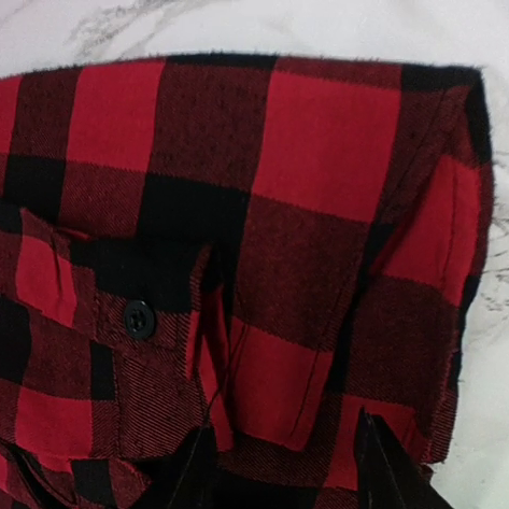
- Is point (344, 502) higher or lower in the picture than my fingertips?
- lower
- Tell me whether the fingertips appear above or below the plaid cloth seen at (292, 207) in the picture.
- below
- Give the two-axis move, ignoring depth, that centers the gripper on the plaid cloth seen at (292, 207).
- right: 0.5cm / up: 5.4cm
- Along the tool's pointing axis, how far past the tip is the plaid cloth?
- 4.0cm
